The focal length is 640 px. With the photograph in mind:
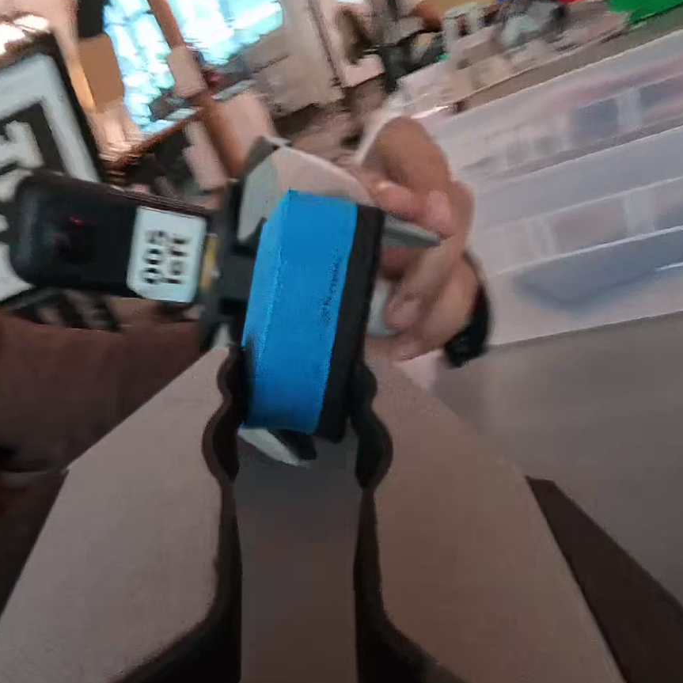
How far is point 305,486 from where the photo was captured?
353mm

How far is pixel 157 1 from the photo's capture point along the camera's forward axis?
5.048 m

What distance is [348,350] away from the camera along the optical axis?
0.421ft

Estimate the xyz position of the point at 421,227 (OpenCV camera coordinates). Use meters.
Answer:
(0.024, -0.033, 0.203)

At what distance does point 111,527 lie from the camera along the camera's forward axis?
0.081m

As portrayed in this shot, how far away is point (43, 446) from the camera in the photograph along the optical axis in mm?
454

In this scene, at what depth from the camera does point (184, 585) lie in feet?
0.239

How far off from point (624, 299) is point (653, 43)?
215 millimetres

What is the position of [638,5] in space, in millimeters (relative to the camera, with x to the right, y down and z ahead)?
(461, -516, 1105)

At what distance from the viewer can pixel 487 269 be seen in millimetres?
373

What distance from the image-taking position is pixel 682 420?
0.294 metres

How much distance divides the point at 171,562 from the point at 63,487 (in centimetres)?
2.3

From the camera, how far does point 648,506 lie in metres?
0.258

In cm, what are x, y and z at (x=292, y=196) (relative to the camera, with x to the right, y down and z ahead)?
(-1.0, -2.7, 12.9)
